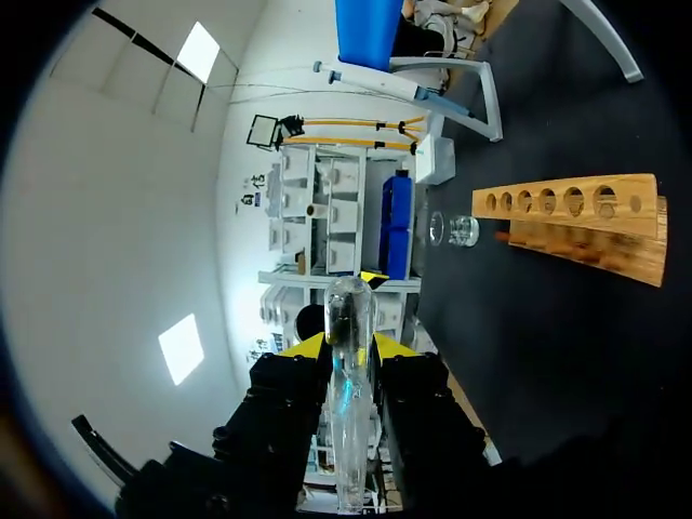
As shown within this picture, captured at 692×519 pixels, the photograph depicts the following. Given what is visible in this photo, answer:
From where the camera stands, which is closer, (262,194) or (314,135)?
(314,135)

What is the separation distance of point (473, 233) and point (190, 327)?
2.527 meters

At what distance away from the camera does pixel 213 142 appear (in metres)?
2.072

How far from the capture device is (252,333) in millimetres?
2614

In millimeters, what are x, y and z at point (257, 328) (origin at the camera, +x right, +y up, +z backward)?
(-1166, -954, -2596)

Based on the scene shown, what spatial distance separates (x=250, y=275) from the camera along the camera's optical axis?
2.485 metres

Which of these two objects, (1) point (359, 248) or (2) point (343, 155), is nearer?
(1) point (359, 248)

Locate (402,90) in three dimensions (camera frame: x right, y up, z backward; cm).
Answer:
(6.8, 21.0, -23.6)

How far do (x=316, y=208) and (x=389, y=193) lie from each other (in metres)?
0.812

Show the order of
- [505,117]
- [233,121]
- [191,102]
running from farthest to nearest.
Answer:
[233,121], [191,102], [505,117]

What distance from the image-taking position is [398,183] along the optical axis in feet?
5.617

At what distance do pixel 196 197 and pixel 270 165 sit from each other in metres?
0.897

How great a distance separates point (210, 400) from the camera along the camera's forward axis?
6.733 ft

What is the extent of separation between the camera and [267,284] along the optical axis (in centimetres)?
249.6

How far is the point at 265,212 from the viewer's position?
236.4 centimetres

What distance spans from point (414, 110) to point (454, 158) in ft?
7.064

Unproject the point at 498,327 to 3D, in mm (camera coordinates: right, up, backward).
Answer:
(236, -119, -292)

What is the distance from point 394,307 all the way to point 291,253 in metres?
1.222

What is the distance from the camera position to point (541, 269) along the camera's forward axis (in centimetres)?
21.2

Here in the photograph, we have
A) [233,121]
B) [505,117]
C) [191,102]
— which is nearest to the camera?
[505,117]

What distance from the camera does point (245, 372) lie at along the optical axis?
2.740 m

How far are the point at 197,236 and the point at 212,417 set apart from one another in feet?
7.756

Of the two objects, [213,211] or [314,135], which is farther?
[213,211]
